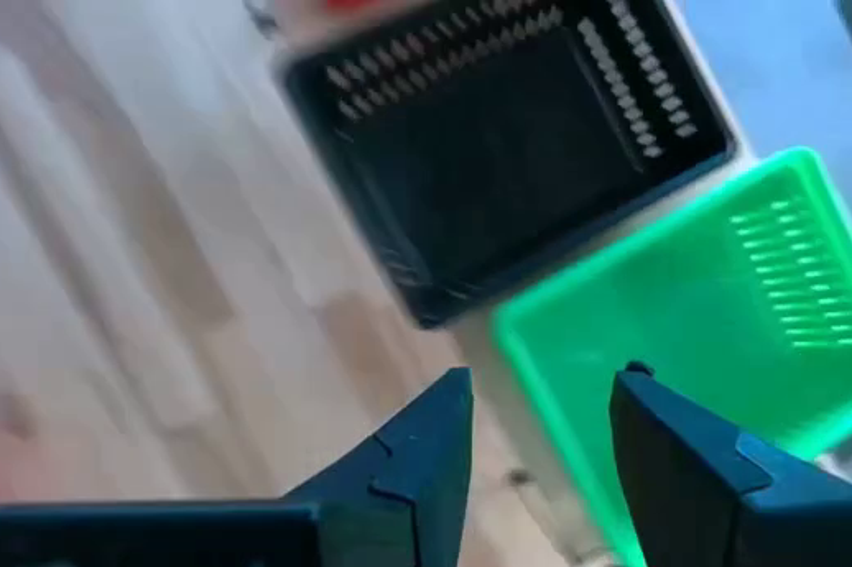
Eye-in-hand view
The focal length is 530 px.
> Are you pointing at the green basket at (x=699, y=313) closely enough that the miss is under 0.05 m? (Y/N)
N.
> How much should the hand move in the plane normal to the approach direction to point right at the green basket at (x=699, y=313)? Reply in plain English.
The sideways and vertical offset from the gripper's axis to the green basket at (x=699, y=313) is 0.098 m to the right and 0.050 m down.
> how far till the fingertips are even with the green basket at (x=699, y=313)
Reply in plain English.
The approach depth from the fingertips to the green basket at (x=699, y=313) is about 0.164 m.
